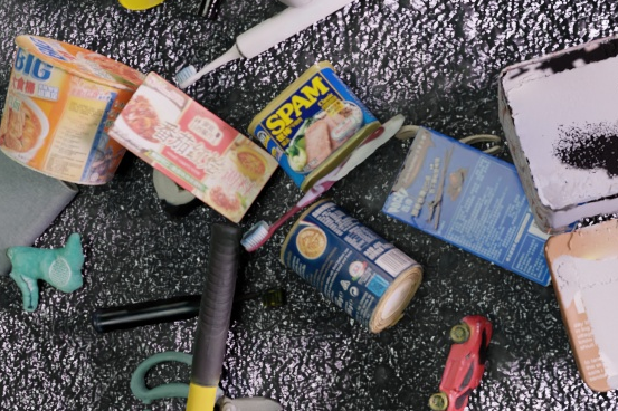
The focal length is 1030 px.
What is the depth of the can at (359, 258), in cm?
92.7
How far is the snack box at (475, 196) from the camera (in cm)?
89.2
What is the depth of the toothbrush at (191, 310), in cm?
102.0
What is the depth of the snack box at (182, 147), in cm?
98.8
